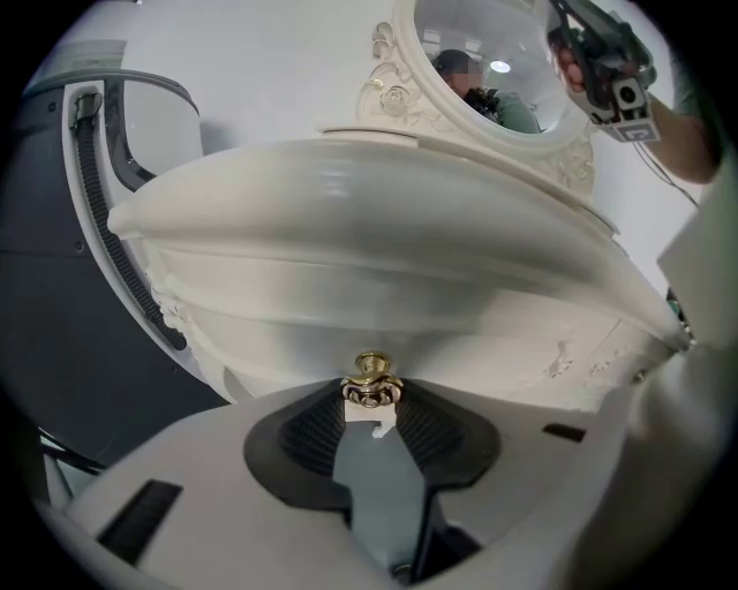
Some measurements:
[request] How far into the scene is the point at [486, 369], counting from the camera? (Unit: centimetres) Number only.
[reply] 10.1
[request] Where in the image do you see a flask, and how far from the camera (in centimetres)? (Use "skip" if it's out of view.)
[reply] skip
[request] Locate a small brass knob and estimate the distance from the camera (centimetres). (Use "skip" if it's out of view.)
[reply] [371, 379], 8.6 cm
